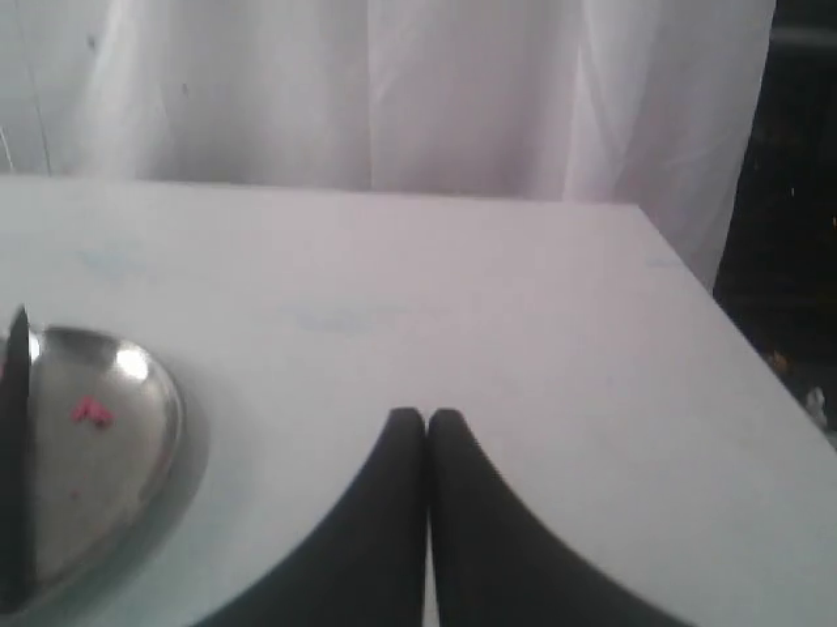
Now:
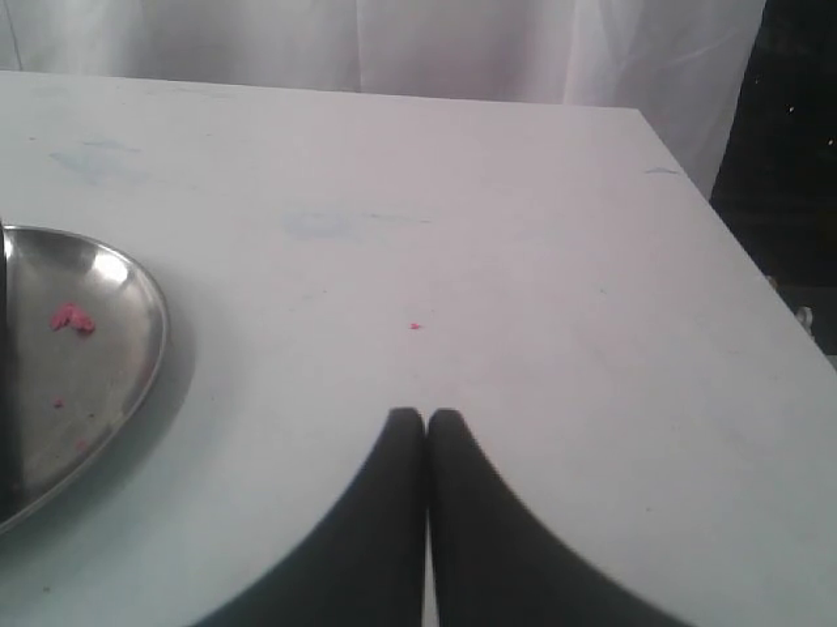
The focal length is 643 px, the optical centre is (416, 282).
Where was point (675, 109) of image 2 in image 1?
[673, 204]
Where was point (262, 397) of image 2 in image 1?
[275, 487]
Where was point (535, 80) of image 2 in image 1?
[537, 179]
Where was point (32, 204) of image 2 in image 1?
[57, 300]
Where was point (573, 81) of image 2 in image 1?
[573, 180]
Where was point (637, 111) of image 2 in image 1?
[638, 208]
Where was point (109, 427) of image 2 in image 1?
[123, 518]
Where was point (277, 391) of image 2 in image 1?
[290, 480]
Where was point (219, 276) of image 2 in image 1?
[234, 366]
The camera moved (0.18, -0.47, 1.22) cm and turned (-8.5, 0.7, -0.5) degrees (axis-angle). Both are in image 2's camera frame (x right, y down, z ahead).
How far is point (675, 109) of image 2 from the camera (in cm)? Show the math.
Same point in image 1: (673, 204)
Lens distortion: small
Corrected for the turn = (673, 204) rotated by (8.5, -0.7, 0.5) degrees = (672, 108)
Shift in x = 672 - 675 = -3 px, too small to triangulate
Depth: about 74.7 cm
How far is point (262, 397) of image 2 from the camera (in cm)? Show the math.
Same point in image 1: (275, 487)
Lens distortion: small
Corrected for the turn = (275, 487) rotated by (8.5, -0.7, 0.5) degrees = (270, 385)
Shift in y = 385 - 397 = -12 px
Pixels from centre = 385 - 282 = 103 px
Depth = (focal length * move down - pixels from centre * move ahead) / shift = (643 * (-0.47) - 103 * 1.22) / (-12) = (-302.21 - 125.66) / (-12) = -427.87 / (-12) = 35.7 cm
